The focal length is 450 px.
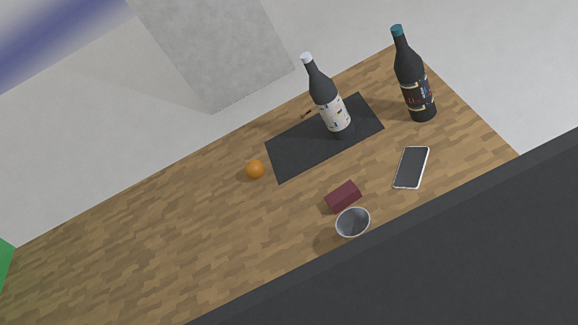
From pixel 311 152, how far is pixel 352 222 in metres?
0.361

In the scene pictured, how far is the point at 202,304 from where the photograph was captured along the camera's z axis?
1.200m

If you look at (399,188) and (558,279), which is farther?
(399,188)

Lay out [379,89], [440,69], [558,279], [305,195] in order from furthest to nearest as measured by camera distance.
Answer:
[440,69]
[379,89]
[305,195]
[558,279]

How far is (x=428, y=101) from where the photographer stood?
124.1 centimetres

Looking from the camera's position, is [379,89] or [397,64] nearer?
[397,64]

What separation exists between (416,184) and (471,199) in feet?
2.256

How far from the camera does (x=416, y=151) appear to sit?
121.4 cm

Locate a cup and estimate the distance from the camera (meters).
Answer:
(353,223), 1.107 meters

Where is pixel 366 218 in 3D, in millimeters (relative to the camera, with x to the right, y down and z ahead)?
(186, 134, 1081)

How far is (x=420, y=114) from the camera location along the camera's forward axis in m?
1.267

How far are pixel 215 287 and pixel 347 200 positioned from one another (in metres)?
0.424

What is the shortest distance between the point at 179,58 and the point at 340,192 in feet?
6.478

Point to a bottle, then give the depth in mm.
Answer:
(412, 78), 1179 mm

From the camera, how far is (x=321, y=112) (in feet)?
4.334

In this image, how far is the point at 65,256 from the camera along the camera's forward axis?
1.612 metres

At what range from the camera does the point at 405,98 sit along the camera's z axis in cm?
125.0

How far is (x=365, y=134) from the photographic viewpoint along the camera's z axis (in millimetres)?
1353

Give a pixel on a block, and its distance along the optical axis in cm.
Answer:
(342, 197), 118.4 cm

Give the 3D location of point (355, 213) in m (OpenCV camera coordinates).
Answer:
(0.161, 0.123, 1.088)
